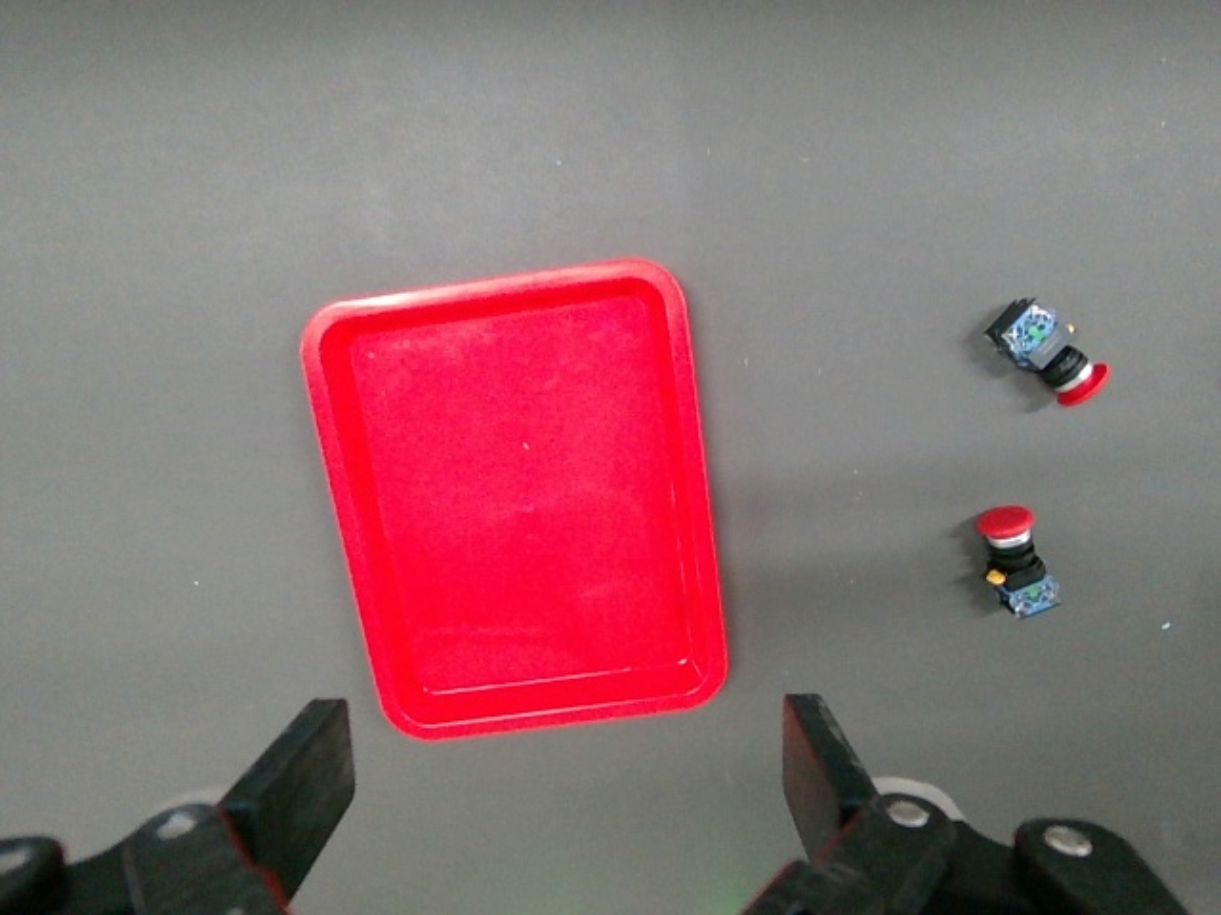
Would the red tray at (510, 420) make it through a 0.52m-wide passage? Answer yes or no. Yes
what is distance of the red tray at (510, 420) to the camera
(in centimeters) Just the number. 53.8
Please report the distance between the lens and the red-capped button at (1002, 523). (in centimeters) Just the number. 53.3
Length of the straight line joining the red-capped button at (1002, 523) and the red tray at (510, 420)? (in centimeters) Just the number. 36.5
